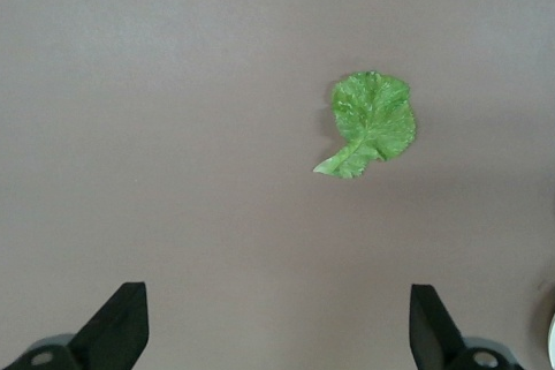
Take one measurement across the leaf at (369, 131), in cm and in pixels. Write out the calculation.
Physical size ≈ 14.0 cm
Edges: (359, 174), (382, 76)
Size in pixels = √((382 - 359)² + (174 - 76)²) = 101 px
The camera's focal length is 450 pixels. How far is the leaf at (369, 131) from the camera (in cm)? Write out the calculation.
Depth = focal length · physical size / size in pixels = 450 · 14.0 / 101 = 62.4 cm
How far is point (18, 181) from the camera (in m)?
0.63
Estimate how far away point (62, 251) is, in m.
0.65
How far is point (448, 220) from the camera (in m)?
0.65
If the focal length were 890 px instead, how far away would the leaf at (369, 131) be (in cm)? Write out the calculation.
Depth = focal length · physical size / size in pixels = 890 · 14.0 / 101 = 123.4 cm
